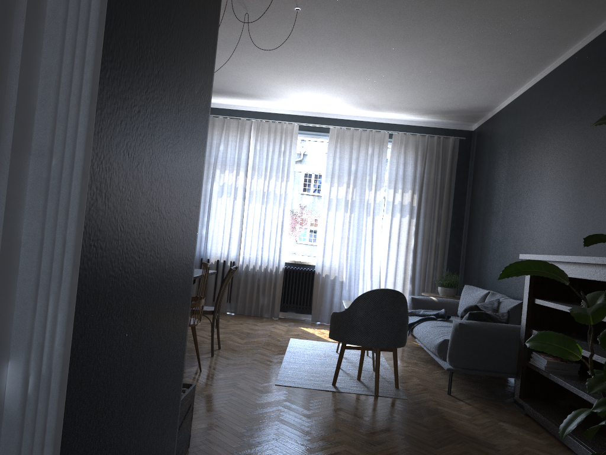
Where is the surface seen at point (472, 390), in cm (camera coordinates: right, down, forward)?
(142, 129, 441)

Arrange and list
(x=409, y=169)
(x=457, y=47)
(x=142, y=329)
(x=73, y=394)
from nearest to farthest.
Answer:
(x=73, y=394) < (x=142, y=329) < (x=457, y=47) < (x=409, y=169)

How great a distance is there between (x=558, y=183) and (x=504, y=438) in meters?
2.39

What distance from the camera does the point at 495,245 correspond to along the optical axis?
6.10 meters

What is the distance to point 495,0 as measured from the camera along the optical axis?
152 inches

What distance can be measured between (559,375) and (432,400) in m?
0.92

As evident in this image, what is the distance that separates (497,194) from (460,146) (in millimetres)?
1578

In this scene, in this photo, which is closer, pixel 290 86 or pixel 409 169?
pixel 290 86

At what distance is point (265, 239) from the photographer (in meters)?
7.41

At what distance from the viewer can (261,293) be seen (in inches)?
291

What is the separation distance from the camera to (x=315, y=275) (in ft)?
24.4

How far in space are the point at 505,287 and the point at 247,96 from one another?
4.09m

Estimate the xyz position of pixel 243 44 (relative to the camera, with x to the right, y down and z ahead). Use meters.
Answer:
(-0.59, -1.90, 5.23)

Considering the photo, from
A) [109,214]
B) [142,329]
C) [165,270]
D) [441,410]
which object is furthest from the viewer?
[441,410]

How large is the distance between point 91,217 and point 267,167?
21.0 ft

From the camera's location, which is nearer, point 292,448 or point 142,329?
point 142,329

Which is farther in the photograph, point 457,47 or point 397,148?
point 397,148

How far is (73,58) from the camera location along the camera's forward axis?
2.89 feet

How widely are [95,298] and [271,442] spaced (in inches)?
77.0

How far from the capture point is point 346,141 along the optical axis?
7441mm

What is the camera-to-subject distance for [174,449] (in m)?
2.01

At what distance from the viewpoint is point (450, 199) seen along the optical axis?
737 centimetres

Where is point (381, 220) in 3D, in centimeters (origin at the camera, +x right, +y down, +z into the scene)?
(111, -21, 739)
